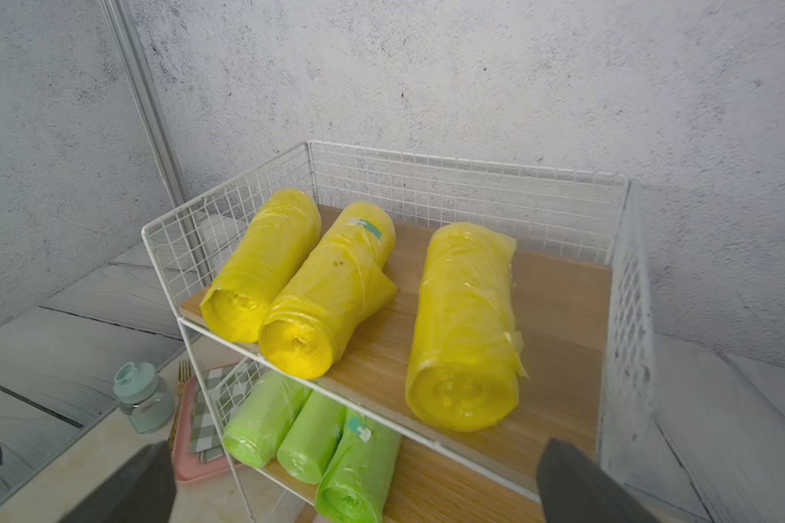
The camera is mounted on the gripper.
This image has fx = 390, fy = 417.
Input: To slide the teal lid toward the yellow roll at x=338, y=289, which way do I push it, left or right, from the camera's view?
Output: Right
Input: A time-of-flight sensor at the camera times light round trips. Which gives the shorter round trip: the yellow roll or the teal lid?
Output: The yellow roll
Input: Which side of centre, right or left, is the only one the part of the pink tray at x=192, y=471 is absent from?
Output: Right
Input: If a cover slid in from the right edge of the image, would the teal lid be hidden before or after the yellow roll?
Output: After
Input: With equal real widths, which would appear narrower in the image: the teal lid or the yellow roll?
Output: The teal lid
